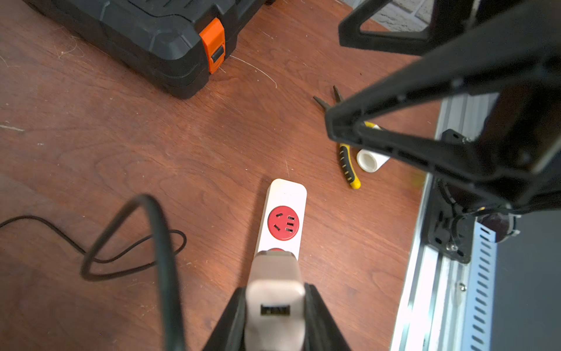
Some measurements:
(1) fingertips—the beige plug near column 275, row 306 distance?
Solution: 0.5in
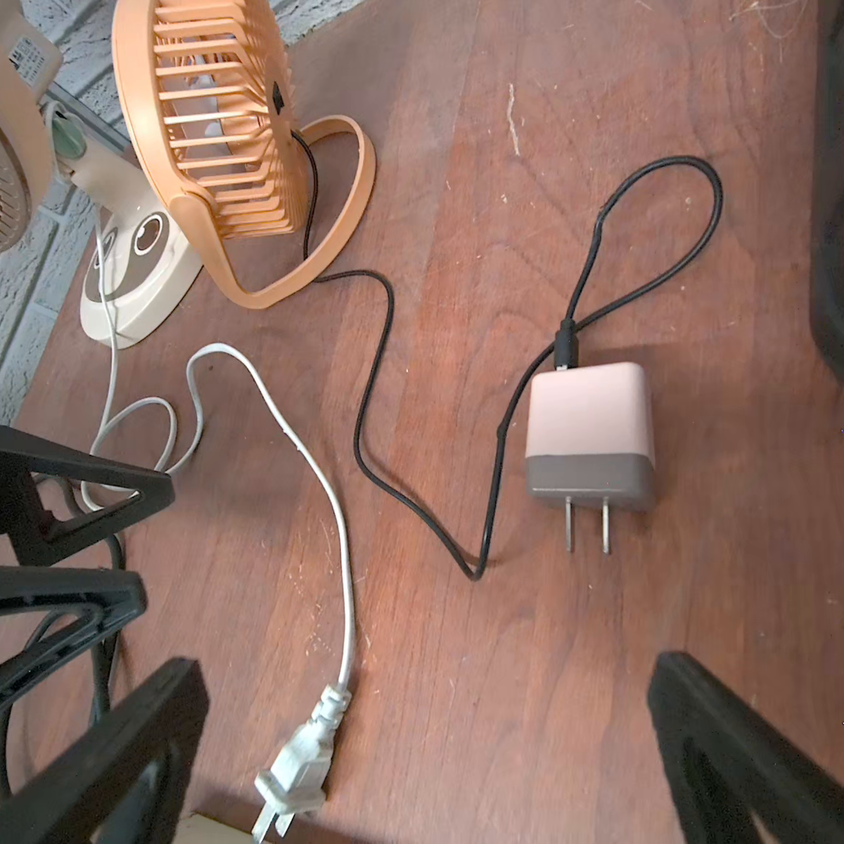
(2) fingertips—the pink adapter near column 589, row 430 distance?
Solution: 3.7in
